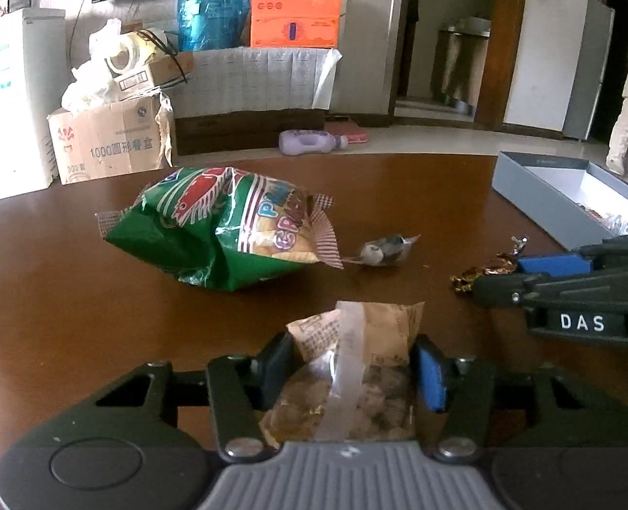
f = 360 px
> The spot at (614, 23) is how far from the camera? Use cm. Round it.
Approx. 202 centimetres
> Is the spot at (382, 402) farther from the camera than the spot at (573, 55)?
No
> Who is nearer to the camera, the spot at (297, 207) or the spot at (138, 23)?
The spot at (297, 207)
> How long would a straight line from the spot at (382, 402) to the spot at (606, 34) be? Use cm. Round it.
Approx. 381 centimetres
> Estimate the distance that separates the spot at (297, 207) and the spot at (614, 23). Use cm. Round it.
Approx. 407 centimetres
